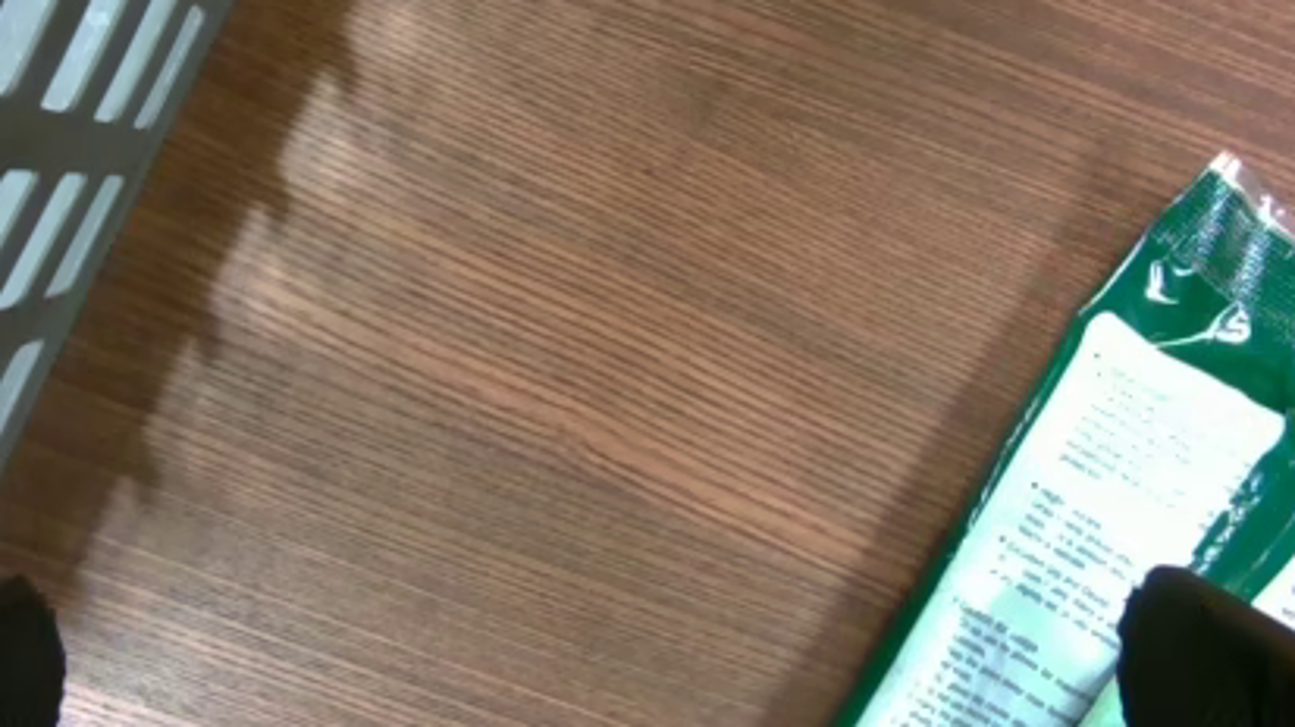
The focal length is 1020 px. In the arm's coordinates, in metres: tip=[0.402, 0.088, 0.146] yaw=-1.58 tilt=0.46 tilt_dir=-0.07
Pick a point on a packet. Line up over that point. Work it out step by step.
Packet: pixel (1268, 440)
Spot straight below the gripper: (572, 411)
Offset right in the image ≈ 0.168 m
Offset up in the image ≈ -0.005 m
Image right, in the arm's axes = (cos(yaw), sin(yaw)) = (cos(-1.58), sin(-1.58)) = (-0.009, -1.000)
Image up, in the arm's axes = (-sin(yaw), cos(yaw)) = (1.000, -0.009)
Move = offset right × image right + offset up × image up = 0.168 × (-0.009, -1.000) + (-0.005) × (1.000, -0.009) = (-0.007, -0.168) m
New position = tip + move = (0.402, 0.088) + (-0.007, -0.168) = (0.395, -0.080) m
Distance to move = √((-0.007)² + (-0.168)²) = 0.168 m
Lined up before moving (within 0.02 m)? 0.168 ≥ 0.02, so no
